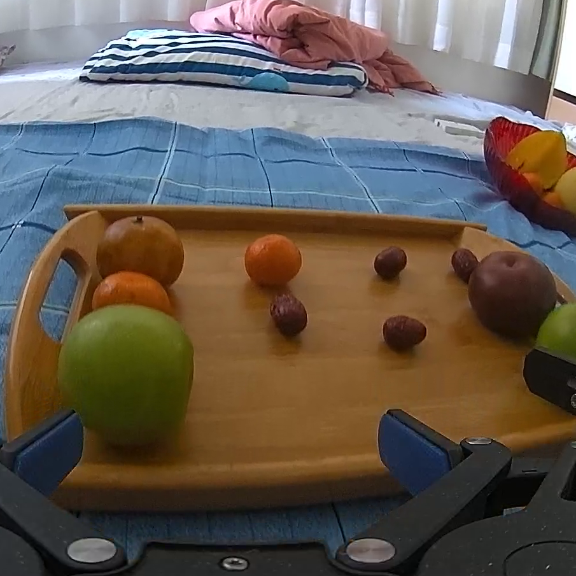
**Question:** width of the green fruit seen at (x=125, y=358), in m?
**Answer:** 0.055

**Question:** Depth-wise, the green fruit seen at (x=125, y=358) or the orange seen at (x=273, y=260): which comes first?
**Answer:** green fruit

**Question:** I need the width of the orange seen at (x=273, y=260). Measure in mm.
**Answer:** 37

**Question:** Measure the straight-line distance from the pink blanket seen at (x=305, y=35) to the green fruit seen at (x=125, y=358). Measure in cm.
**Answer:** 110.4

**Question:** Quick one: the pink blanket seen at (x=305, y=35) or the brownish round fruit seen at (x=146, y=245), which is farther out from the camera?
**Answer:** pink blanket

